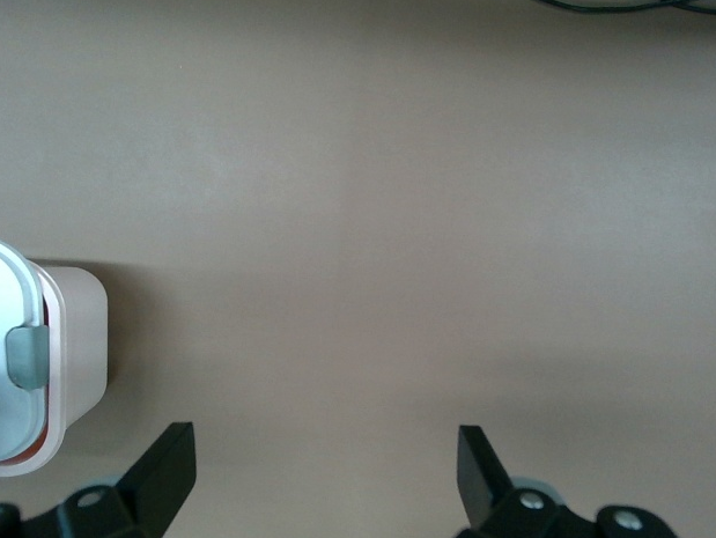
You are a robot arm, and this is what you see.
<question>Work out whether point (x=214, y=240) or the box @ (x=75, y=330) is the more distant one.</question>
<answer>point (x=214, y=240)</answer>
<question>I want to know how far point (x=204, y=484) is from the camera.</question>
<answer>24.3 inches</answer>
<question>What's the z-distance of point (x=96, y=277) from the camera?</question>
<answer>23.7 inches</answer>
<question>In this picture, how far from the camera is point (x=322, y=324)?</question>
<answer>23.5 inches</answer>
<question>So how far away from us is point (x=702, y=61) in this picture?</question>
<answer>22.1 inches</answer>
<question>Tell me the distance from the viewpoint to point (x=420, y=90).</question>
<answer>22.6 inches</answer>
